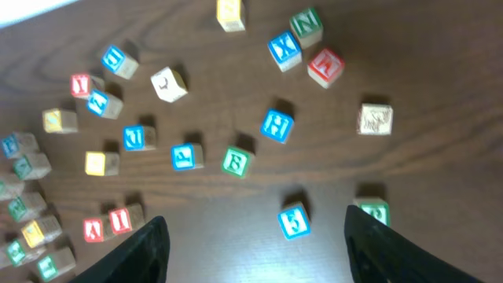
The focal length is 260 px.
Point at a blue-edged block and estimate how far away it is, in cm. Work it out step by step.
Position in the image: (278, 121)
Endpoints: (264, 120), (290, 131)
Span in pixels = √((290 − 264)² + (131 − 120)²) = 28 px
Actual span ≈ 3.3 cm
Distance = focal length × actual span ÷ span in pixels = 260 × 3.3 ÷ 28 = 30.6 cm
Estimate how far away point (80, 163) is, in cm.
39.6
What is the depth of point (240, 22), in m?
0.329
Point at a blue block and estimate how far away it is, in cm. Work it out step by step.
Position in the image: (284, 46)
Endpoints: (272, 54), (294, 41)
Span in pixels = √((294 − 272)² + (54 − 41)²) = 26 px
Actual span ≈ 3.1 cm
Distance = focal length × actual span ÷ span in pixels = 260 × 3.1 ÷ 26 = 31.0 cm
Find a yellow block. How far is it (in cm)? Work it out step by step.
Position in the image: (95, 157)
Endpoints: (95, 152), (95, 175)
Span in pixels = 175 − 152 = 23 px
Actual span ≈ 3.3 cm
Distance = focal length × actual span ÷ span in pixels = 260 × 3.3 ÷ 23 = 37.3 cm
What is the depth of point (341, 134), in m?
0.313
